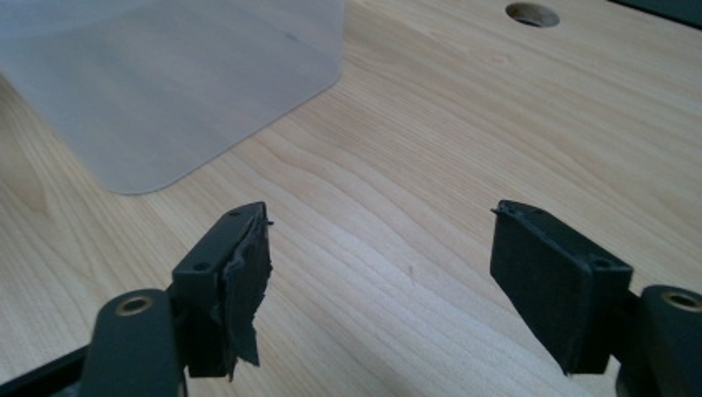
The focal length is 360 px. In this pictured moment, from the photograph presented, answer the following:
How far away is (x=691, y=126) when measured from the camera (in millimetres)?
244

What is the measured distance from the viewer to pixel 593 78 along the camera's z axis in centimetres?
27.4

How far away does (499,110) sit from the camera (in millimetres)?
247

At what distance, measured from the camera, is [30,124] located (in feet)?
0.726

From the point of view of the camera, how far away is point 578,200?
0.200 metres

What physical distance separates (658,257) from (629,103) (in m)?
0.133

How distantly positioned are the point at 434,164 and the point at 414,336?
102 millimetres

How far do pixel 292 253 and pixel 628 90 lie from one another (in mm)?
276

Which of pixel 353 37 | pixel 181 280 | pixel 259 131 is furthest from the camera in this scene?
pixel 353 37

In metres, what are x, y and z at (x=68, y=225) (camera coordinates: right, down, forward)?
(-0.141, 0.014, 0.179)

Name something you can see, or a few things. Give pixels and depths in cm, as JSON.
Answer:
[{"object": "box", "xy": [164, 81], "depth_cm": 16.2}]

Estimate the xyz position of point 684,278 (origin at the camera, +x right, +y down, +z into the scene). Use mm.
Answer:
(162, 39, 174)

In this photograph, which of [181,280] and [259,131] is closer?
[181,280]

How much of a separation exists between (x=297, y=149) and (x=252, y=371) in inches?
4.85

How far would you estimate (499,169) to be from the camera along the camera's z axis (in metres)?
0.213

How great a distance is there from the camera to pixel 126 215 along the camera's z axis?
184mm

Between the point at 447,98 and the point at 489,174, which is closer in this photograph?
the point at 489,174

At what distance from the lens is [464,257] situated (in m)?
0.177
